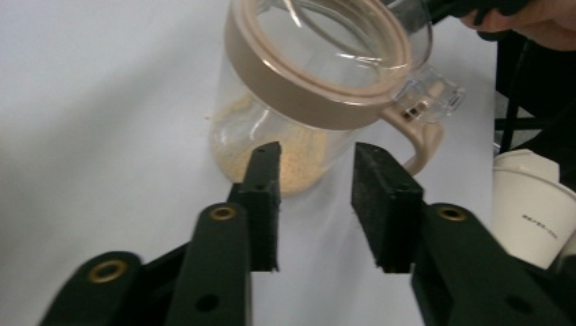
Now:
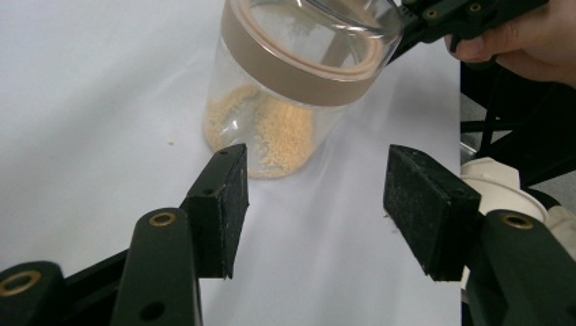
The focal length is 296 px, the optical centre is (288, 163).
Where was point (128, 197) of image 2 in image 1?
[168, 171]
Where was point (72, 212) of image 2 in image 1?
[119, 182]
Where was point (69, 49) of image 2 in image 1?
[116, 32]
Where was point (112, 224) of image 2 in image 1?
[154, 195]
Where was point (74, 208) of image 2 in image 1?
[120, 178]
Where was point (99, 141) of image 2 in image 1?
[143, 118]
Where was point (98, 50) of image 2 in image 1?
[141, 34]
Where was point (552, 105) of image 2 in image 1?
out of view
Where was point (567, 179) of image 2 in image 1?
out of view
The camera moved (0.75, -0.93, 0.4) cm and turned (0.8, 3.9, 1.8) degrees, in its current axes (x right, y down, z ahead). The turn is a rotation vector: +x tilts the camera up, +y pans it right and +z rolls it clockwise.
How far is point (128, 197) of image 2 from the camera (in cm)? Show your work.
Same point in image 1: (168, 171)
Lens distortion: small
Without the rotation = (168, 171) rotated by (-0.8, -3.9, -1.8) degrees = (144, 180)
Disparity in y = 180 - 197 = -17 px
Pixels from centre = 180 - 163 = 17 px
Depth = (focal length * move down - pixels from centre * move ahead) / disparity = (296 * (-0.93) - 17 * 0.4) / (-17) = (-275.28 - 6.8) / (-17) = -282.08 / (-17) = 16.6 cm
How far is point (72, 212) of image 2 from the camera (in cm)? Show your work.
Same point in image 1: (119, 182)
Lens distortion: small
Without the rotation = (119, 182) rotated by (-0.8, -3.9, -1.8) degrees = (92, 193)
Disparity in x = 92 - 72 = 20 px
Pixels from centre = 92 - 288 = -196 px
Depth = (focal length * move right - pixels from centre * move ahead) / disparity = (296 * 0.75 - (-196) * 0.4) / 20 = (222 - (-78.4)) / 20 = 300.4 / 20 = 15.0 cm
